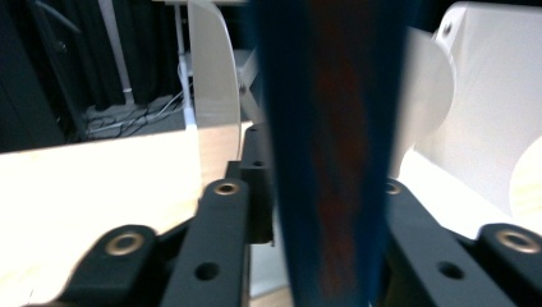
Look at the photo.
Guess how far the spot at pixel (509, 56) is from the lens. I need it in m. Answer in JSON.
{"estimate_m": 0.246}
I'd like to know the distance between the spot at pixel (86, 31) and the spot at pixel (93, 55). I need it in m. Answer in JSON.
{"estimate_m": 0.137}
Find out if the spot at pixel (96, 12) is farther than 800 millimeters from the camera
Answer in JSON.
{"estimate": true}
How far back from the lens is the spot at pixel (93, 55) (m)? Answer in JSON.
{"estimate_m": 1.665}
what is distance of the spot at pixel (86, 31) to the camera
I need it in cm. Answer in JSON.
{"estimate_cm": 158.6}
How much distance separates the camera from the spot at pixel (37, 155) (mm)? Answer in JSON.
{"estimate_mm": 321}
